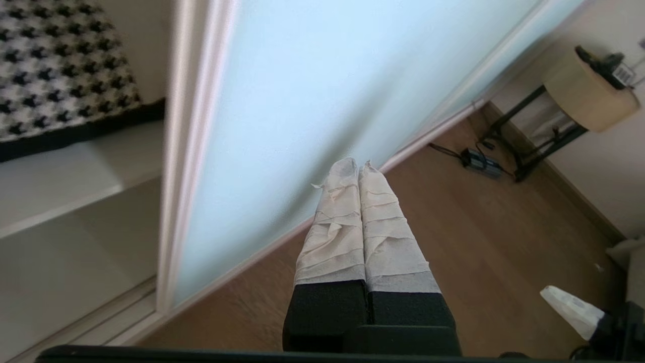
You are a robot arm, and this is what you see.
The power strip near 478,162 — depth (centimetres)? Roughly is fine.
I'd say 164 centimetres.
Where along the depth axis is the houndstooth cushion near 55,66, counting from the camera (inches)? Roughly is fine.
Estimated at 14 inches.
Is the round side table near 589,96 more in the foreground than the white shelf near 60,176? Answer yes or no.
no
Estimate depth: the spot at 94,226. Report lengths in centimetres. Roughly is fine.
Estimated at 83 centimetres.
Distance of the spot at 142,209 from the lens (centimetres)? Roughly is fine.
Roughly 90 centimetres.
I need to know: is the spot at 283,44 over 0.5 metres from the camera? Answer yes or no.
no
